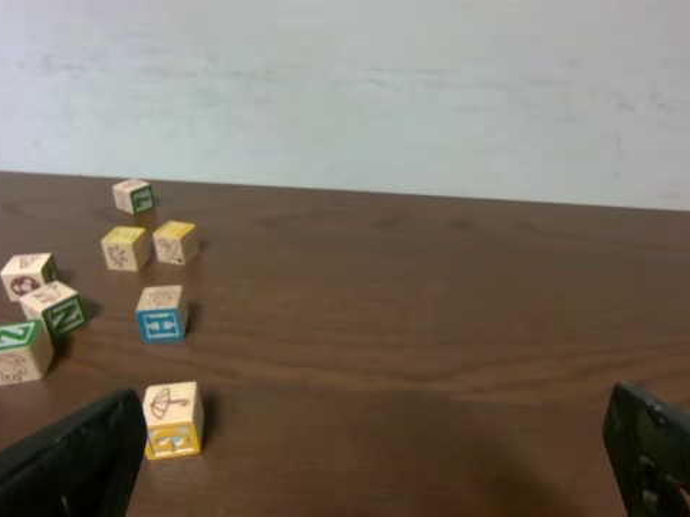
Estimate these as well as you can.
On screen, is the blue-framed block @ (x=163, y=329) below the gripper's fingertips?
Nope.

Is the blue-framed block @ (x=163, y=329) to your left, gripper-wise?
Yep.

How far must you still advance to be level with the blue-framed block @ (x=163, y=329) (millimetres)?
The approach-axis offset between the TCP and the blue-framed block @ (x=163, y=329) is 222 millimetres.

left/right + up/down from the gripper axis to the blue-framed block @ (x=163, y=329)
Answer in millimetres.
The in-plane displacement from the gripper axis to the blue-framed block @ (x=163, y=329) amounts to 153 millimetres left and 124 millimetres down.

